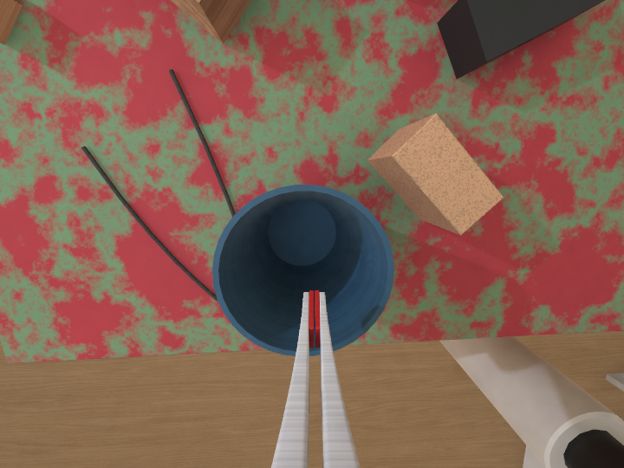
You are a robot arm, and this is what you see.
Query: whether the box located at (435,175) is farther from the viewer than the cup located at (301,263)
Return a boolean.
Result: False
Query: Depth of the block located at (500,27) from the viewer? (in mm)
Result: 184 mm
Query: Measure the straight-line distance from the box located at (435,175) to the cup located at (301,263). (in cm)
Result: 12.7 cm
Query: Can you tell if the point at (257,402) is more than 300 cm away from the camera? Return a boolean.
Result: False
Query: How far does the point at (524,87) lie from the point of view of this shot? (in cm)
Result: 22.8 cm
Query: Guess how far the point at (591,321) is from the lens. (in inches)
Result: 10.9 in
